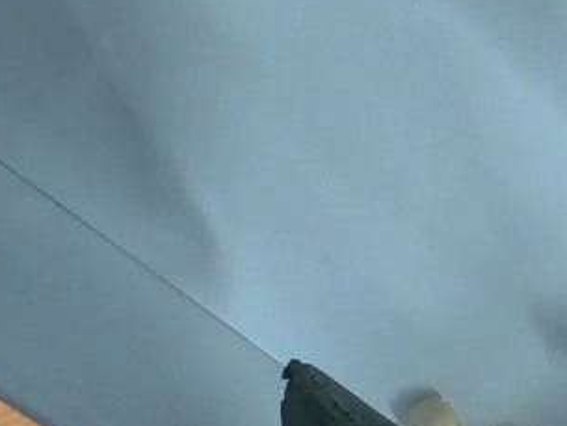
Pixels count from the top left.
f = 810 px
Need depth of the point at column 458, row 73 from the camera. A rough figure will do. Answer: ~6 inches
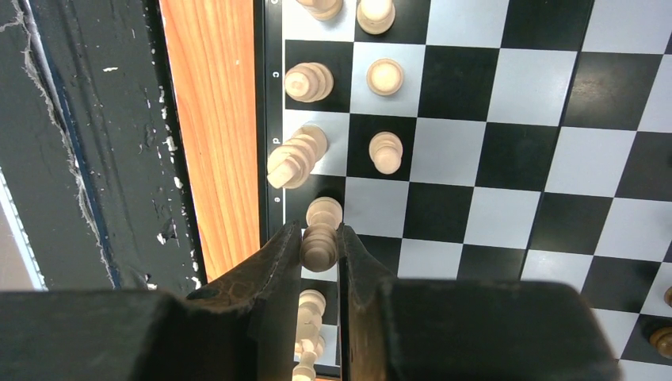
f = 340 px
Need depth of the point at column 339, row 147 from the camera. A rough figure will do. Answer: ~7 inches
